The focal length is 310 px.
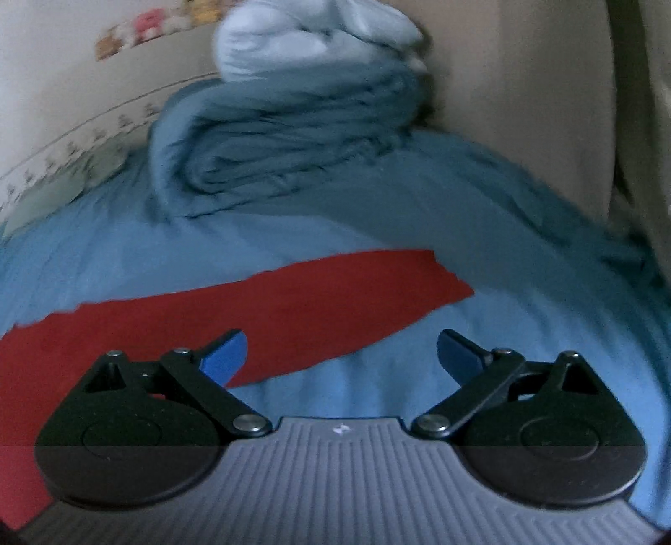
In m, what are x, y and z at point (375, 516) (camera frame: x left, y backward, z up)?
(-0.005, -0.038, -0.037)

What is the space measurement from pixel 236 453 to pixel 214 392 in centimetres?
2.5

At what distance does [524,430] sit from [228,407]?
0.218ft

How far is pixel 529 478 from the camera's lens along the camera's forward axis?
0.039 metres

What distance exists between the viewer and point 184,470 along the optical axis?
43 millimetres

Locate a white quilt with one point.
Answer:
[318, 37]

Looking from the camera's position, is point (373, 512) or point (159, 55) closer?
point (373, 512)

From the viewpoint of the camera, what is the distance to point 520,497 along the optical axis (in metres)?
0.037

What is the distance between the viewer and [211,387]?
0.239ft

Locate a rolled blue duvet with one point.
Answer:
(293, 138)

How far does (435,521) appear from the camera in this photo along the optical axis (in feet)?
0.118

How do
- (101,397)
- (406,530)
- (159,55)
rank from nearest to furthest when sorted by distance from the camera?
(406,530) → (101,397) → (159,55)

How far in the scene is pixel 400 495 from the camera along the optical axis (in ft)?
0.137

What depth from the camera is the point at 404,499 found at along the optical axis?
1.62 inches

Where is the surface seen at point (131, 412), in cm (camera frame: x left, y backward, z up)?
(4.8, -5.5, -3.0)

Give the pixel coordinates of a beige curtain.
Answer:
(524,105)

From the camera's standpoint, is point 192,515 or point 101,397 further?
point 101,397

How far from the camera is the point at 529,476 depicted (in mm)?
40
